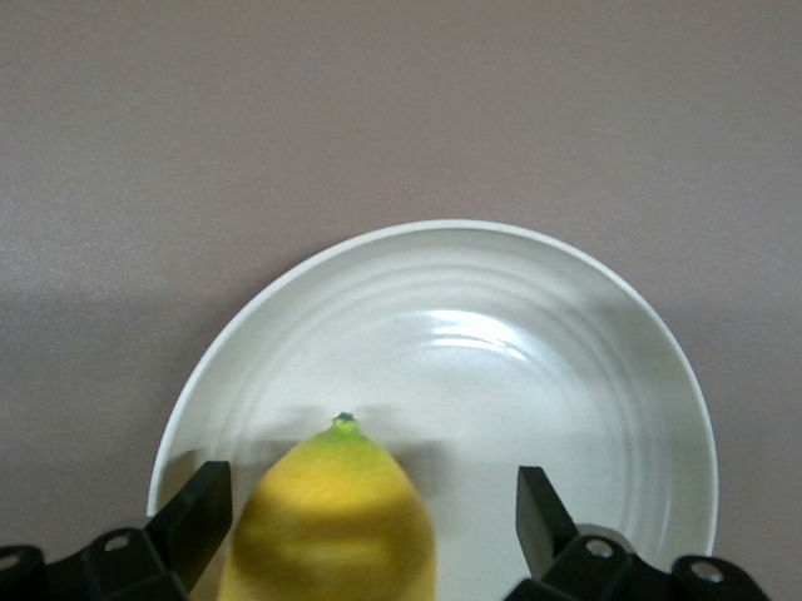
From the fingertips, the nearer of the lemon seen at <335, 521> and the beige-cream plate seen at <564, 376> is the lemon.
